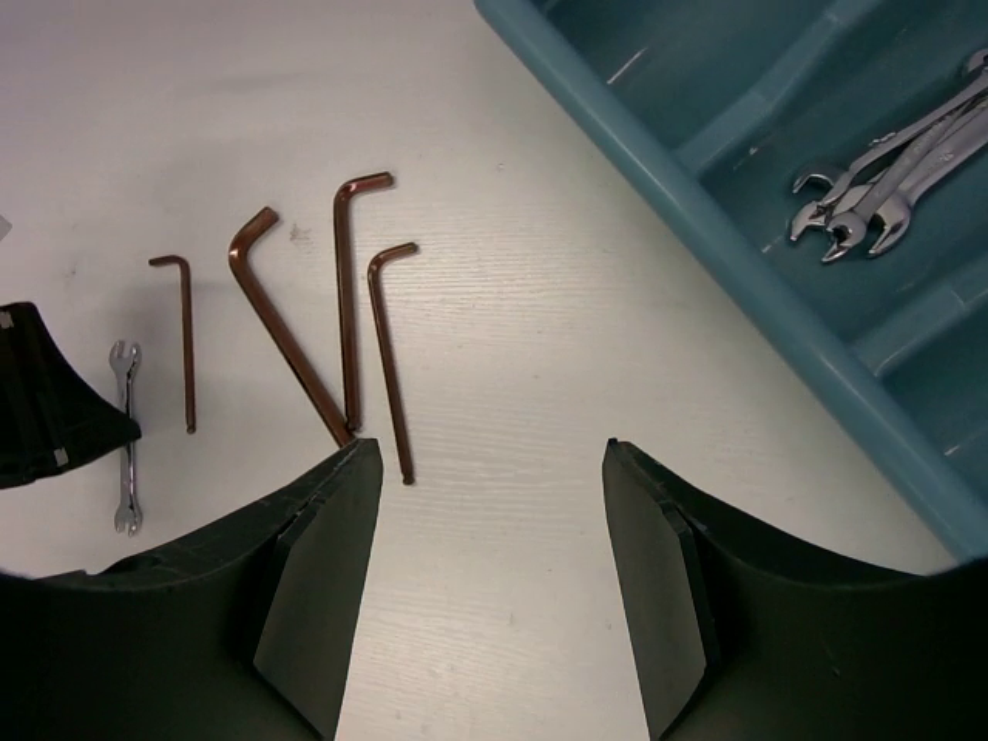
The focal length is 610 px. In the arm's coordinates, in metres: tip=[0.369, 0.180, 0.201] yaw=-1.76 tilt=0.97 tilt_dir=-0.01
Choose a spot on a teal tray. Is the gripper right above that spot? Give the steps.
Teal tray: pixel (707, 99)
Spot straight below the gripper: (587, 437)
Error right in the image ≈ 0.070 m
Error up in the image ≈ 0.181 m
Image right, in the arm's axes = (cos(yaw), sin(yaw)) = (cos(-1.76), sin(-1.76)) = (-0.188, -0.982)
Image up, in the arm's axes = (-sin(yaw), cos(yaw)) = (0.982, -0.188)
Move = error right × image right + error up × image up = 0.070 × (-0.188, -0.982) + 0.181 × (0.982, -0.188) = (0.165, -0.103) m
New position = tip + move = (0.369, 0.180) + (0.165, -0.103) = (0.534, 0.077) m
Distance to move = √(0.165² + (-0.103)²) = 0.195 m
Lined up (within 0.02 m)? 0.195 ≥ 0.02, so no
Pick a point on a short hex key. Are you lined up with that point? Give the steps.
Short hex key: pixel (266, 219)
Spot straight below the gripper: (587, 437)
Error right in the image ≈ -0.206 m
Error up in the image ≈ 0.142 m
Image right, in the arm's axes = (cos(yaw), sin(yaw)) = (cos(-1.76), sin(-1.76)) = (-0.188, -0.982)
Image up, in the arm's axes = (-sin(yaw), cos(yaw)) = (0.982, -0.188)
Move = error right × image right + error up × image up = -0.206 × (-0.188, -0.982) + 0.142 × (0.982, -0.188) = (0.178, 0.176) m
New position = tip + move = (0.369, 0.180) + (0.178, 0.176) = (0.547, 0.356) m
Distance to move = √(0.178² + 0.176²) = 0.250 m
Lined up (within 0.02 m)? 0.250 ≥ 0.02, so no
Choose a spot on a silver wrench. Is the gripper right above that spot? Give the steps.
Silver wrench: pixel (125, 355)
Spot straight below the gripper: (587, 437)
Error right in the image ≈ -0.324 m
Error up in the image ≈ 0.056 m
Image right, in the arm's axes = (cos(yaw), sin(yaw)) = (cos(-1.76), sin(-1.76)) = (-0.188, -0.982)
Image up, in the arm's axes = (-sin(yaw), cos(yaw)) = (0.982, -0.188)
Move = error right × image right + error up × image up = -0.324 × (-0.188, -0.982) + 0.056 × (0.982, -0.188) = (0.116, 0.308) m
New position = tip + move = (0.369, 0.180) + (0.116, 0.308) = (0.485, 0.488) m
Distance to move = √(0.116² + 0.308²) = 0.329 m
Lined up (within 0.02 m)? 0.329 ≥ 0.02, so no
